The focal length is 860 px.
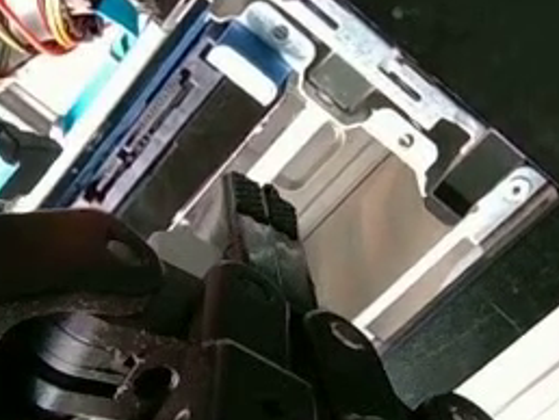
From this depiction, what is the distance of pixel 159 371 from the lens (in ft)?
0.37

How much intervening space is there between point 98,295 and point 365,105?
0.10 m

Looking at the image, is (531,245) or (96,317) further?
(531,245)

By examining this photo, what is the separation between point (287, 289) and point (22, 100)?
9.76 inches

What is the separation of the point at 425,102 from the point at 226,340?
0.300 feet

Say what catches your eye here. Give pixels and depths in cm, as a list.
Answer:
- disk [152,130]: 20.1 cm

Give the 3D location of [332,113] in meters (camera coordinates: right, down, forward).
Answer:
(0.011, -0.021, 0.195)

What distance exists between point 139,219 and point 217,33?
0.160 feet

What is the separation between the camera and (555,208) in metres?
0.18

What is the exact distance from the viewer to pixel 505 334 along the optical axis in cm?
19.3

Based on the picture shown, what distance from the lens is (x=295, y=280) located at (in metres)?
0.14

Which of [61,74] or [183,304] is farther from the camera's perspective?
[61,74]

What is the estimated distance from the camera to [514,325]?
7.57 inches

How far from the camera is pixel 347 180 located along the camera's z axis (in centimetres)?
36.6

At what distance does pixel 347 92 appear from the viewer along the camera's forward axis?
0.20m

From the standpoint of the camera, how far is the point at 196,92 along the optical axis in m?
0.20

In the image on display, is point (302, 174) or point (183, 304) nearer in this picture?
point (183, 304)

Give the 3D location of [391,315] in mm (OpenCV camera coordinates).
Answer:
(25, 24, 200)
